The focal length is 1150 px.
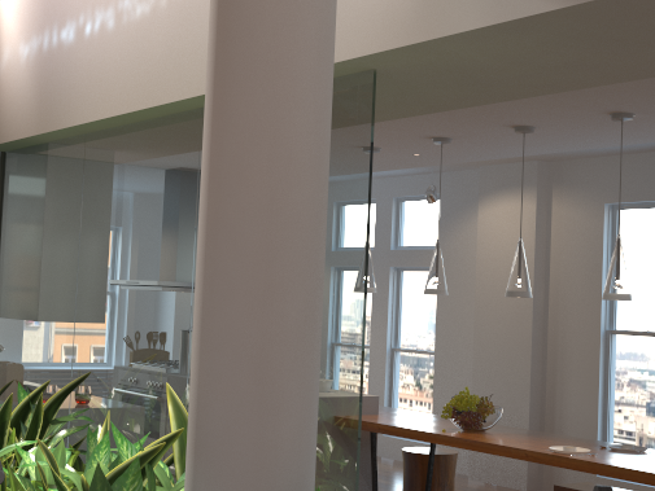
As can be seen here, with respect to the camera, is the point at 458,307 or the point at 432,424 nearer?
the point at 432,424

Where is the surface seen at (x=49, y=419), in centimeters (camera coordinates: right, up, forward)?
(-126, -79, 525)

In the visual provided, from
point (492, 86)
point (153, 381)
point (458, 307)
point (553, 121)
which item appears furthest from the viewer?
point (458, 307)

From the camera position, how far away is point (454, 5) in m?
3.40

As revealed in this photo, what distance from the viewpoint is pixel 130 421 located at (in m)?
5.27

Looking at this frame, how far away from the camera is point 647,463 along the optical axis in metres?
5.93

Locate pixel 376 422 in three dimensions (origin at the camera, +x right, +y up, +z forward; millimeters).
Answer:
(316, -1134, 7359)

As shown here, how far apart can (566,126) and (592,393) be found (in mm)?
3139

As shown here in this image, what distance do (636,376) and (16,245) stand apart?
4.77 meters

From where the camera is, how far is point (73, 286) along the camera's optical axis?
589 cm

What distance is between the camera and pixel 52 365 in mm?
6038

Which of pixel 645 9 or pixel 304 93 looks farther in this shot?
pixel 645 9

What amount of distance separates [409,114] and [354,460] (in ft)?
5.34

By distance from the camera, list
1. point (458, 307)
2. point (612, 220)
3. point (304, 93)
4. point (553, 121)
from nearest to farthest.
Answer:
point (304, 93)
point (553, 121)
point (612, 220)
point (458, 307)

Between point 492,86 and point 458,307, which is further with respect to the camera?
point 458,307

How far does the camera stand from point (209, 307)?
9.25 feet

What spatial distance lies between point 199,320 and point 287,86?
0.62 m

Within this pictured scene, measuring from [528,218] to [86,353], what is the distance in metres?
4.81

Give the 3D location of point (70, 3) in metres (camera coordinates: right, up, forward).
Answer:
(-1.29, 1.22, 5.79)

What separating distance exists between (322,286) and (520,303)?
6.80m

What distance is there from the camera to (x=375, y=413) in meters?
7.91

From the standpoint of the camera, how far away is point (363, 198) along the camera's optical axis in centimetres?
394

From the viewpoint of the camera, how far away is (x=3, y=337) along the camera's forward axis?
262 inches
